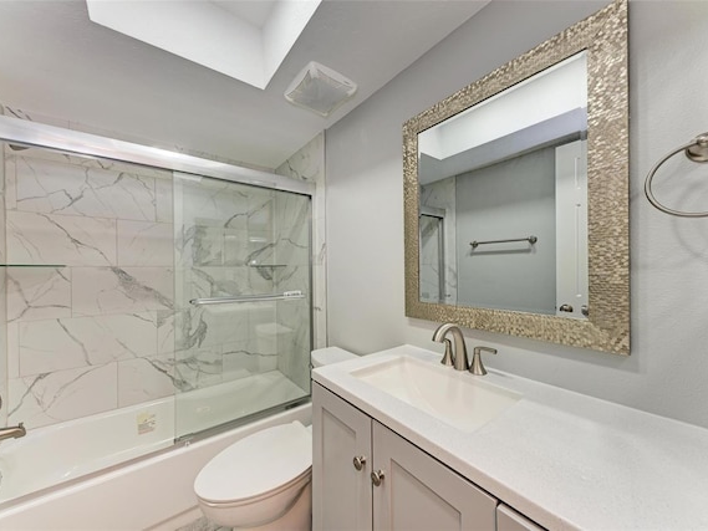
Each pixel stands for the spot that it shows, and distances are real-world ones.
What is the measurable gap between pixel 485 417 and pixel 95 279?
233 cm

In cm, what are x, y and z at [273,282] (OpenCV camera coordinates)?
(-57, 12, 192)

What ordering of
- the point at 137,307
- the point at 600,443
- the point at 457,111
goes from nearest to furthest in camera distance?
the point at 600,443 < the point at 457,111 < the point at 137,307

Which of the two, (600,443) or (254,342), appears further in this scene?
(254,342)

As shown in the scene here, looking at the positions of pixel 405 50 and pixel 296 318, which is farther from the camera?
pixel 296 318

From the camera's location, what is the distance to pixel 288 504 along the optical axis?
113cm

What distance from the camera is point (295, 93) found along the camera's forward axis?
1.33 m

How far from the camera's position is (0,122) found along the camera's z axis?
1.07 meters

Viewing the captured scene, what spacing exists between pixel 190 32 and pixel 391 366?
1659mm

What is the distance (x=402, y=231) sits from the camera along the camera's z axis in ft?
4.41

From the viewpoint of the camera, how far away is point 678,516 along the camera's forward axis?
0.41 metres

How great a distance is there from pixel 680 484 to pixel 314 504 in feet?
3.40

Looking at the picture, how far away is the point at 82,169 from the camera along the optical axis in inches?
69.5

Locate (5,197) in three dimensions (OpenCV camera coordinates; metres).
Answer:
(-1.98, -0.39, 1.55)

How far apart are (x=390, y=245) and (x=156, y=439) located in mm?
1949

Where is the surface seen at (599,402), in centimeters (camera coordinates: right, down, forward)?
(66, 37, 75)

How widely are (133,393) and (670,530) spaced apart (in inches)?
98.5

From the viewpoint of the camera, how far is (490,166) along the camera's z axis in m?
1.05

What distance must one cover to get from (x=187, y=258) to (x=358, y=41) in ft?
4.47

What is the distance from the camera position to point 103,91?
1406 millimetres

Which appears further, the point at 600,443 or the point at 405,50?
the point at 405,50

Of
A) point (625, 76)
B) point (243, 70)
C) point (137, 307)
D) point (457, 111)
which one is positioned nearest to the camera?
point (625, 76)

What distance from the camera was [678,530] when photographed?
1.27ft
